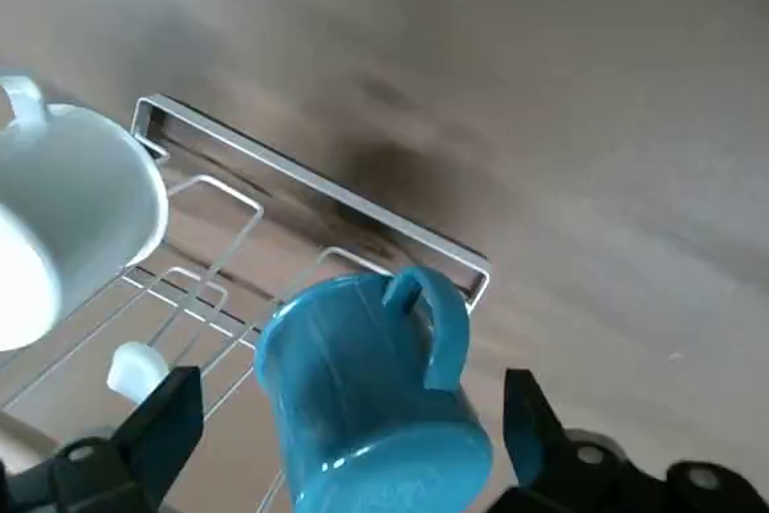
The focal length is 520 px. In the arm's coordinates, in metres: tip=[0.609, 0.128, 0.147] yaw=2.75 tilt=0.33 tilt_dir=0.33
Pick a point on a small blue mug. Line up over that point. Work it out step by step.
Small blue mug: pixel (383, 448)
Spot straight below the gripper: (360, 366)
Gap right in the image ~ 0.012 m
Gap up in the image ~ -0.011 m
Image right, in the arm's axes = (cos(yaw), sin(yaw)) = (cos(2.75), sin(2.75)) = (-0.924, 0.382)
Image up, in the arm's axes = (-sin(yaw), cos(yaw)) = (-0.382, -0.924)
Move = gap right * image right + gap up * image up = 0.012 * (-0.924, 0.382) + (-0.011) * (-0.382, -0.924) = (-0.007, 0.015) m
Goal = tip + move = (0.609, 0.128) + (-0.007, 0.015) = (0.602, 0.143) m
Length of the move = sqrt((-0.007)**2 + 0.015**2) = 0.017 m
Lined up before moving (within 0.02 m)? 0.017 < 0.02, so yes
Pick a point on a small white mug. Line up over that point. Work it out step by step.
Small white mug: pixel (68, 203)
Spot straight below the gripper: (360, 366)
Gap right in the image ~ -0.103 m
Gap up in the image ~ 0.045 m
Image right, in the arm's axes = (cos(yaw), sin(yaw)) = (cos(2.75), sin(2.75)) = (-0.924, 0.382)
Image up, in the arm's axes = (-sin(yaw), cos(yaw)) = (-0.382, -0.924)
Move = gap right * image right + gap up * image up = -0.103 * (-0.924, 0.382) + 0.045 * (-0.382, -0.924) = (0.078, -0.081) m
Goal = tip + move = (0.609, 0.128) + (0.078, -0.081) = (0.687, 0.047) m
Length of the move = sqrt(0.078**2 + (-0.081)**2) = 0.112 m
Lined up before moving (within 0.02 m)? 0.112 >= 0.02, so no
